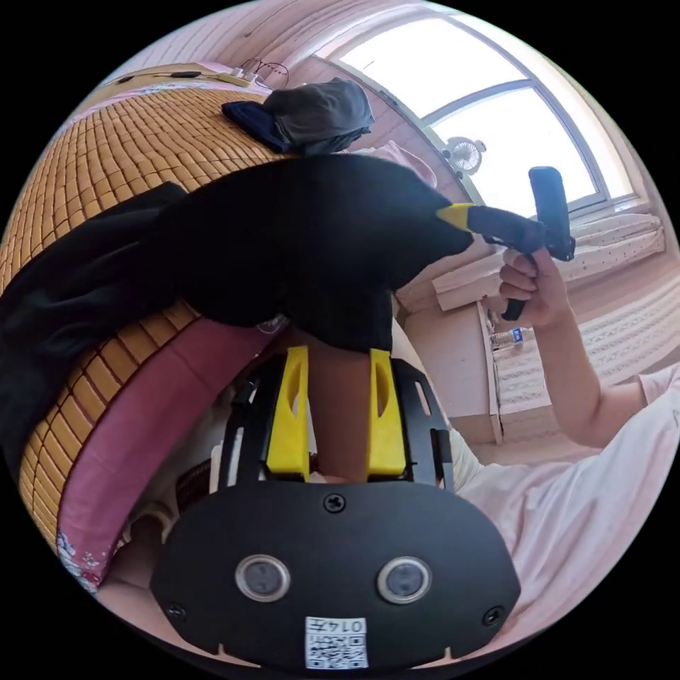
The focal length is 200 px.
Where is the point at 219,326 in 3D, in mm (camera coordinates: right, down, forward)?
(-129, -22, 185)

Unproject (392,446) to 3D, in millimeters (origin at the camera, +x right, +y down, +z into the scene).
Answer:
(18, 37, 68)

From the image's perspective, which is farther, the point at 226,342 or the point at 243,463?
the point at 226,342

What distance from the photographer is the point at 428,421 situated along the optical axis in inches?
3.03

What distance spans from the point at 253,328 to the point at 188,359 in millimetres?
85

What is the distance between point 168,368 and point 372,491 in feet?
0.612

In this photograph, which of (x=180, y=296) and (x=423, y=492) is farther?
(x=180, y=296)

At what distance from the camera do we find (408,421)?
0.250 feet

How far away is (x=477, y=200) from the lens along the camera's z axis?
3.122ft

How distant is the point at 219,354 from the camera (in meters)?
0.184

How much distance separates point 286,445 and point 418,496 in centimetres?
4.8

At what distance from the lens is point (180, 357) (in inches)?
5.79

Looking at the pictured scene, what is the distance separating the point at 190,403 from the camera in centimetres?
15.6

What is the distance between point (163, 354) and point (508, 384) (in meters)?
1.097

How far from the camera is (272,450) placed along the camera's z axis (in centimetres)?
6.4

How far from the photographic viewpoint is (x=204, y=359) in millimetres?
169

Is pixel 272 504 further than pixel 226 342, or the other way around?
pixel 226 342

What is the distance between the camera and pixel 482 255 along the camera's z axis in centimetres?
112.5

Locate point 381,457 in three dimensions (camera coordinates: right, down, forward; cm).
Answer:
(1.3, 3.9, 6.4)

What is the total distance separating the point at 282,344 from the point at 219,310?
0.102 meters

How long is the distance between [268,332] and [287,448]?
204mm
